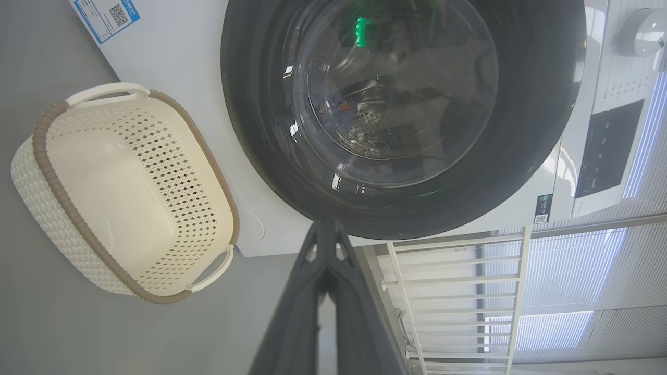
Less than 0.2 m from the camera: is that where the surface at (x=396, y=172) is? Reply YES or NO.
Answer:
NO
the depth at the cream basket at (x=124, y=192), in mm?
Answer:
~428 mm
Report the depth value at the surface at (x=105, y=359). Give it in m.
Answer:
~0.339 m
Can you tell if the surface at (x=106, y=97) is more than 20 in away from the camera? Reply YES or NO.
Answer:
NO
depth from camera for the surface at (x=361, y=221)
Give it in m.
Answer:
~0.447 m
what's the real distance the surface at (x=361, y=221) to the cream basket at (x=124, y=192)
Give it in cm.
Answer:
~41.2 cm
